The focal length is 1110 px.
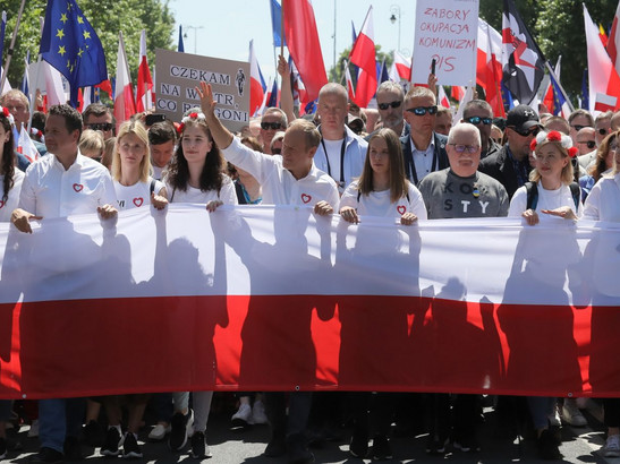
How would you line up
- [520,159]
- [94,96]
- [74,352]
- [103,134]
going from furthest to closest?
[94,96] > [103,134] > [520,159] > [74,352]

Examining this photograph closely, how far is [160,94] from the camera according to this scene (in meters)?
8.47

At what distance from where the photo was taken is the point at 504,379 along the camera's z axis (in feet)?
21.6

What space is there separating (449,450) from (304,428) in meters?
0.97

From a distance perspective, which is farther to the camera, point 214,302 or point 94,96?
point 94,96

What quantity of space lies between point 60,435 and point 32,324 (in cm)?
68

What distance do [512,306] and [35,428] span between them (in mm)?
3188

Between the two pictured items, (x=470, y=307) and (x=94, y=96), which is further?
(x=94, y=96)

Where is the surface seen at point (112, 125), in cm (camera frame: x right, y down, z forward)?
(-173, -94, 981)

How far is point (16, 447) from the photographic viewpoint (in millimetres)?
6937

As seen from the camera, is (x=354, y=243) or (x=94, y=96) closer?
(x=354, y=243)

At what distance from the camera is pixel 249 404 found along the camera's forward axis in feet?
25.5

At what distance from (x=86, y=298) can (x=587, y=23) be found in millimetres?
9591

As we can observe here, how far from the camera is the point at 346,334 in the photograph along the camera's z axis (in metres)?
6.68

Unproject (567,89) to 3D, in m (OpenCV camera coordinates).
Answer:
(10.11, -5.59, 43.68)

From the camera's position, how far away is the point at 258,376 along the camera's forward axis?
659 cm

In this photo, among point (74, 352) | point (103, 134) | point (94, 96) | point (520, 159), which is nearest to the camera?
point (74, 352)

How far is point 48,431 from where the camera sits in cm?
654

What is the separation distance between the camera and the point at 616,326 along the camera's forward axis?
6595 mm

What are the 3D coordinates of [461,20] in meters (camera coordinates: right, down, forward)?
(1.51, -2.09, 11.02)

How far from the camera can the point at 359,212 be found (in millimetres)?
6903

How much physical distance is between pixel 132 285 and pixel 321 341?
3.88ft

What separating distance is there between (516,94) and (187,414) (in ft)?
25.1
